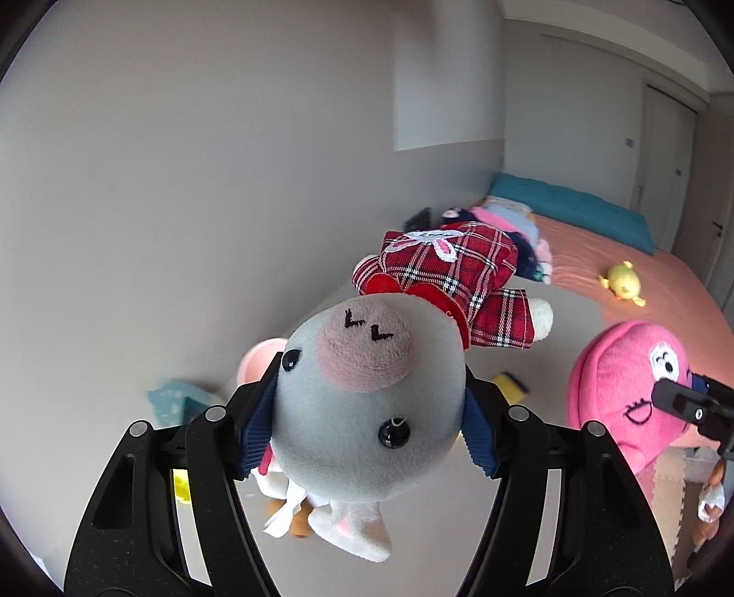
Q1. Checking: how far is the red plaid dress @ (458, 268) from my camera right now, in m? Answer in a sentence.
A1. The red plaid dress @ (458, 268) is at a depth of 0.131 metres.

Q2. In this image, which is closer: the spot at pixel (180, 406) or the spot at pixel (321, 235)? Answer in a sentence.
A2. Checking the spot at pixel (180, 406) against the spot at pixel (321, 235), the one with less depth is the spot at pixel (180, 406).

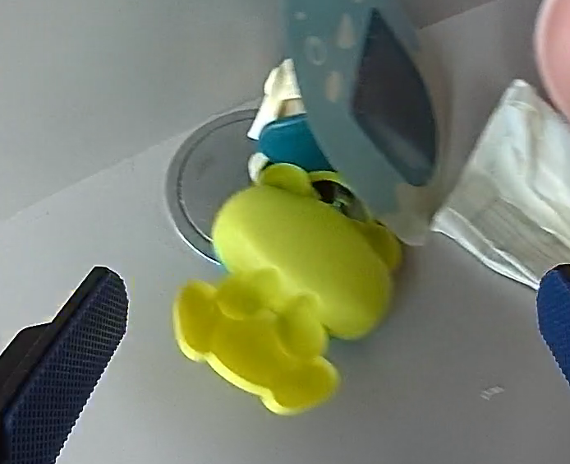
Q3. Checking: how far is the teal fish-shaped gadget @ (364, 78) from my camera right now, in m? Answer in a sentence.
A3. The teal fish-shaped gadget @ (364, 78) is at a depth of 0.147 metres.

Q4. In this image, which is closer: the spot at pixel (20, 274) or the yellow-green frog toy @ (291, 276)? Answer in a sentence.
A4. Checking the spot at pixel (20, 274) against the yellow-green frog toy @ (291, 276), the one with less depth is the yellow-green frog toy @ (291, 276).

